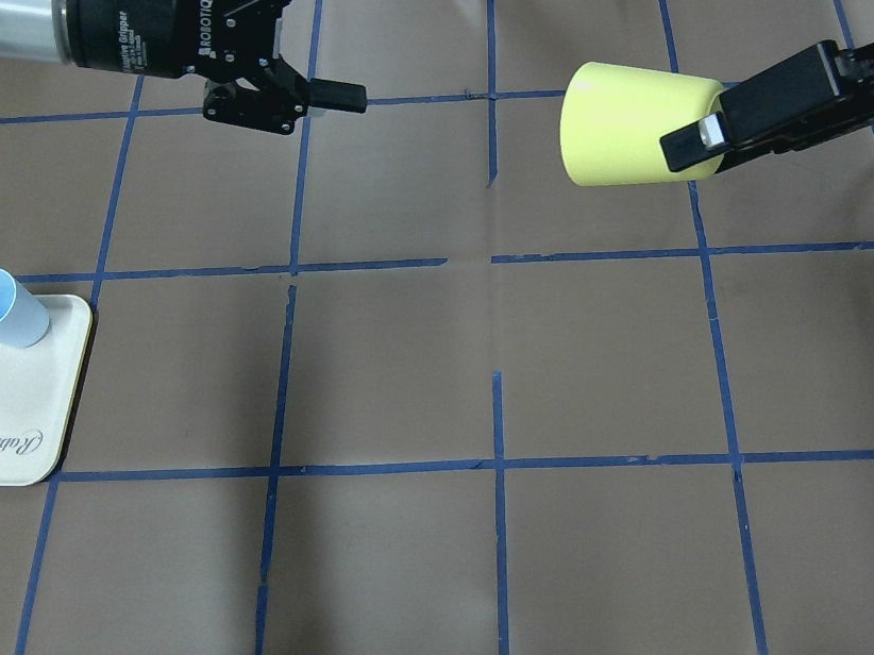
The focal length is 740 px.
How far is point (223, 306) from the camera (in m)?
0.876
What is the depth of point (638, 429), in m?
0.793
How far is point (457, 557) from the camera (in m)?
0.748
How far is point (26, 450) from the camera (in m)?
0.818
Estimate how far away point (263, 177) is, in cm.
95.1
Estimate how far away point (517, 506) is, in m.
0.768
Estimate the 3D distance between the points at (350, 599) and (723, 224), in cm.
58.7
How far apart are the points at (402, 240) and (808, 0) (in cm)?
64.8
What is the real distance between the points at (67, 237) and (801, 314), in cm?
88.8
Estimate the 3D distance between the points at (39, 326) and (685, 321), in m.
0.742
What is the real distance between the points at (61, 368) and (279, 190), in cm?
32.4
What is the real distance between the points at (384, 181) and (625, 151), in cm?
54.3
